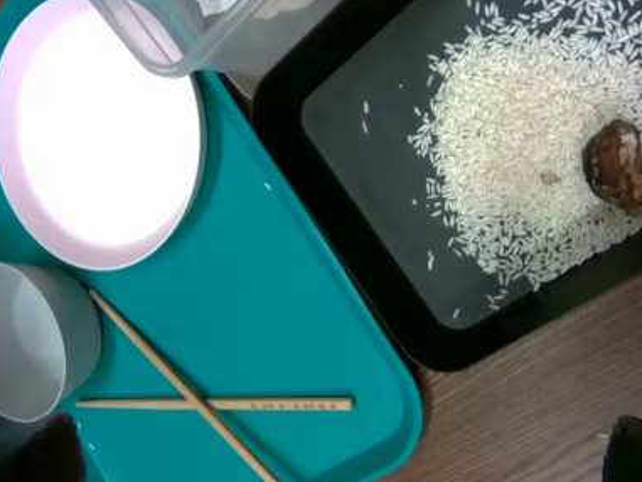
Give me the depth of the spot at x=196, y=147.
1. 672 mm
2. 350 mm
2
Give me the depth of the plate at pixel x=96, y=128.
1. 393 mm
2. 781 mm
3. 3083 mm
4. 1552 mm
1
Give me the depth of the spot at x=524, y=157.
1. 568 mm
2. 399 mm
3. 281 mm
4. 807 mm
3
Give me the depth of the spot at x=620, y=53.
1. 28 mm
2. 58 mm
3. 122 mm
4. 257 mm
4
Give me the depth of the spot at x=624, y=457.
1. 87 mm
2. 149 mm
1
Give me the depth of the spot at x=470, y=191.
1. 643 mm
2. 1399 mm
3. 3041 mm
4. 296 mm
4
